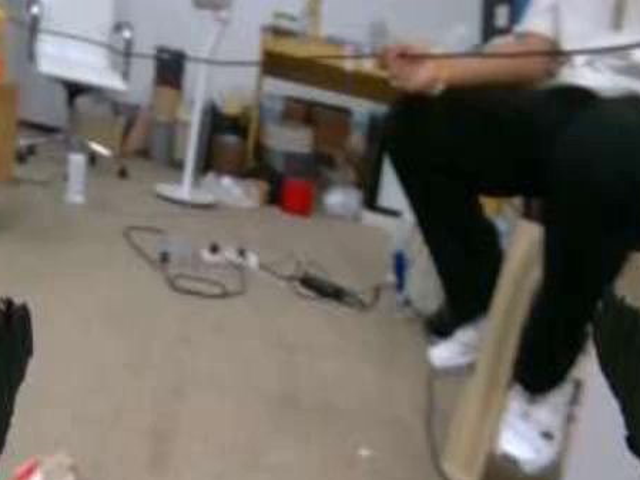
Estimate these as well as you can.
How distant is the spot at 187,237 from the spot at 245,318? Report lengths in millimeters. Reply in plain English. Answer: The distance separating the spot at 245,318 and the spot at 187,237 is roughly 879 mm.
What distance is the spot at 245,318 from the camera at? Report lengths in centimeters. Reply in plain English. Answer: From where the picture was taken, the spot at 245,318 is about 211.7 cm away.
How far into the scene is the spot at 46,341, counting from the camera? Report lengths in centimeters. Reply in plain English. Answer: The range from the camera to the spot at 46,341 is 159.6 cm.
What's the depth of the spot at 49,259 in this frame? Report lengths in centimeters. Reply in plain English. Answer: Seen from the camera, the spot at 49,259 lies at a depth of 220.0 cm.
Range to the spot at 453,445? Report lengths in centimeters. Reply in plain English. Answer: The depth of the spot at 453,445 is 144.6 cm.
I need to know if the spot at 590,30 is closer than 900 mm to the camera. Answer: no
